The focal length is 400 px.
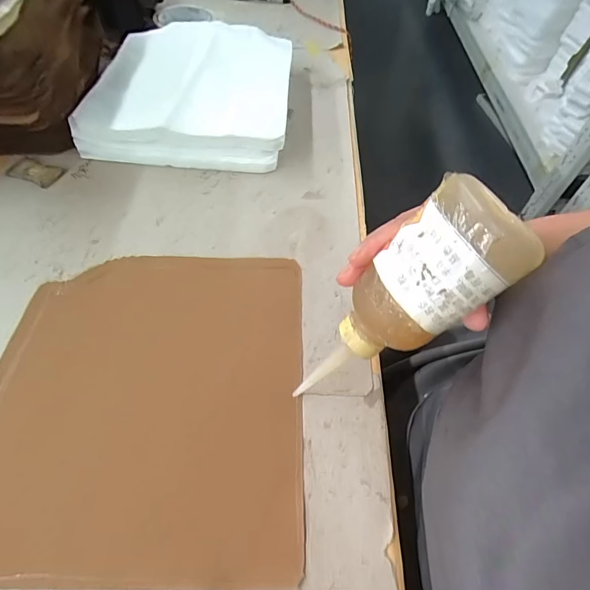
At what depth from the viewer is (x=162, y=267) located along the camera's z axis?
34.9 centimetres

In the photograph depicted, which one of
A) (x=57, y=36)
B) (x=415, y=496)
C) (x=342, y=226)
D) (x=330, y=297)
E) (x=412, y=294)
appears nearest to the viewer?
(x=412, y=294)

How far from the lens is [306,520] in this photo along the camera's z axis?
0.244 metres

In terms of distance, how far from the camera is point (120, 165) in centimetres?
42.1

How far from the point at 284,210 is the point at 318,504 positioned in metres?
0.259

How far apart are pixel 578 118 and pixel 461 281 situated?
4.975 feet

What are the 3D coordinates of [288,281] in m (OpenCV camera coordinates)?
(-0.005, -0.012, 0.345)

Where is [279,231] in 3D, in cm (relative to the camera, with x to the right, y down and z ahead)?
(-1.4, -6.1, 37.9)

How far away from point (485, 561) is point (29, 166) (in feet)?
1.577

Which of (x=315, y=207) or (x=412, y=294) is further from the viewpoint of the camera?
(x=315, y=207)

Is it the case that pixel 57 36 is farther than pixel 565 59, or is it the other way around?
pixel 565 59

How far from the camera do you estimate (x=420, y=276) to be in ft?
0.685

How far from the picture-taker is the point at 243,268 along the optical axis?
1.150ft

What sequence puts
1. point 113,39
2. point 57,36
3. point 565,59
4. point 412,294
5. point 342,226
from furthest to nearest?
point 565,59
point 113,39
point 57,36
point 342,226
point 412,294

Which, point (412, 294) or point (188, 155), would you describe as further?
point (188, 155)

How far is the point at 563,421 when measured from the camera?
15.7 centimetres

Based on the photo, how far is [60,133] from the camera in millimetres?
408

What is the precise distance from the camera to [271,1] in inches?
26.46

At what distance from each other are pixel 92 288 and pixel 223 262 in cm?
10.9

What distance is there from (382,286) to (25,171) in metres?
0.383

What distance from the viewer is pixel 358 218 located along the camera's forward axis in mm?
391

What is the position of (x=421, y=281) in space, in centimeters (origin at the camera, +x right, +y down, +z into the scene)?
(6.6, -0.7, 20.9)

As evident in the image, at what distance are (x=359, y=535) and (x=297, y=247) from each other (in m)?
0.230
